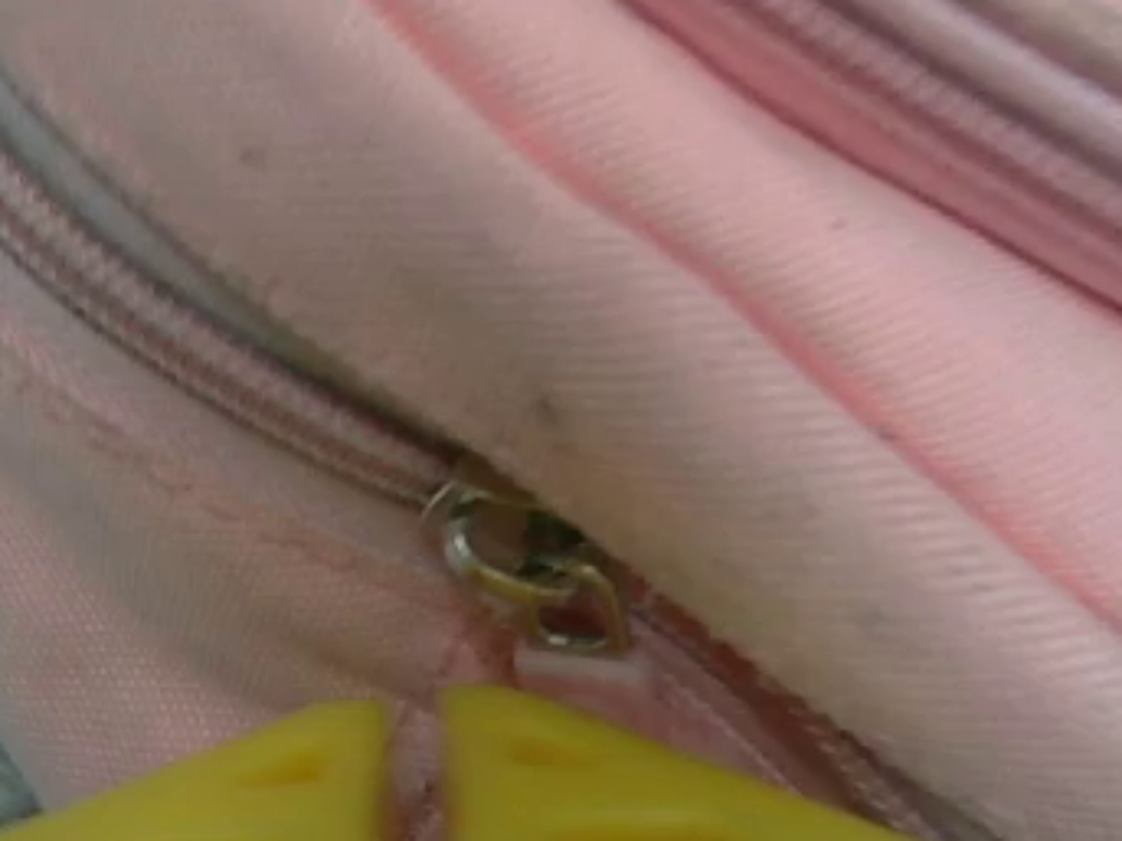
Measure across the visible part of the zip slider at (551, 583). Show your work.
Actual size ≈ 1.7 cm
Edge pixels: (442, 486), (627, 652)
Size in the image = sqrt((627 - 442)^2 + (652 - 486)^2) = 249 px
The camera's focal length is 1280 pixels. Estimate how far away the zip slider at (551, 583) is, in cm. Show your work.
Depth = focal length * actual size / size in the image = 1280 * 1.7 / 249 = 8.7 cm
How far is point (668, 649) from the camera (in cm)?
8.7
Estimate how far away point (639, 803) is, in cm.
7.2
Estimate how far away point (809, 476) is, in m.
0.07
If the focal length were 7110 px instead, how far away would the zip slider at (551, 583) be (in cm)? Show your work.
Depth = focal length * actual size / size in the image = 7110 * 1.7 / 249 = 48.5 cm
